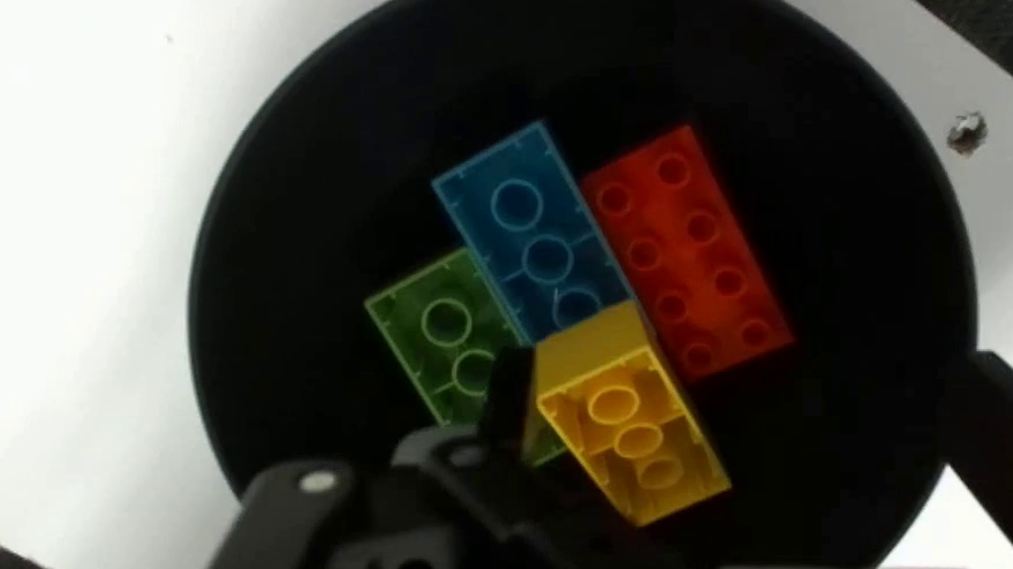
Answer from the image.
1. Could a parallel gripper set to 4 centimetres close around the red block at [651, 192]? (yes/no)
Yes
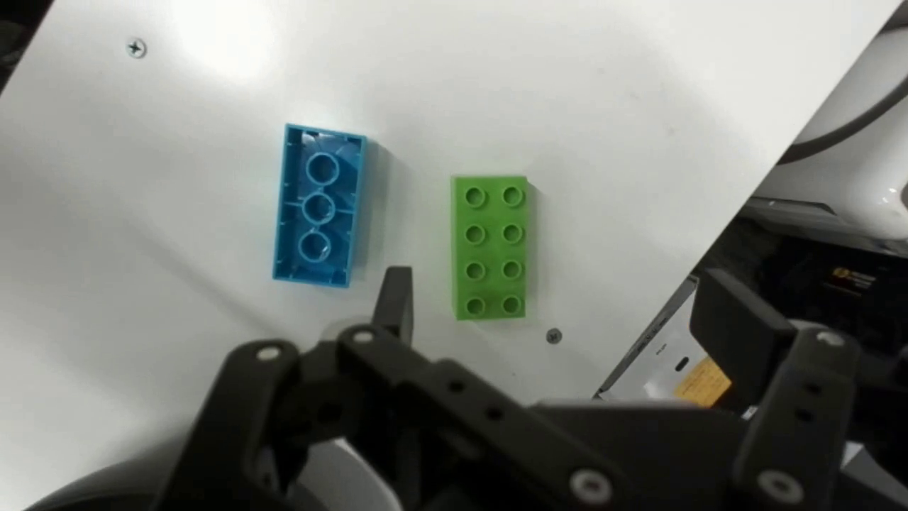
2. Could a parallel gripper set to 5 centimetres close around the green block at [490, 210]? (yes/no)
Yes
